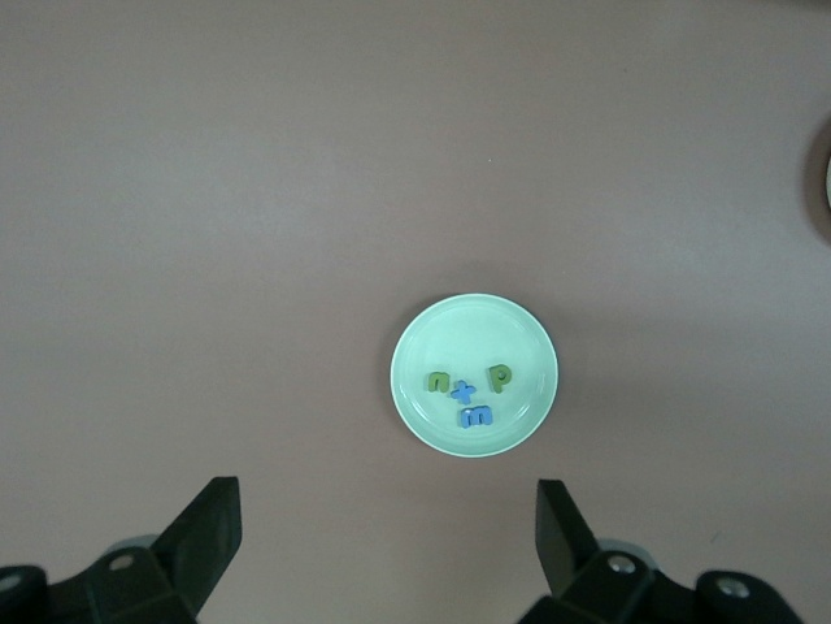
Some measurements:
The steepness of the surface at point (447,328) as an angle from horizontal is 2 degrees.
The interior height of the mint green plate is 2.3 centimeters.
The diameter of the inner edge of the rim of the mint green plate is 18.8 centimeters.
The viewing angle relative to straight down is 7 degrees.
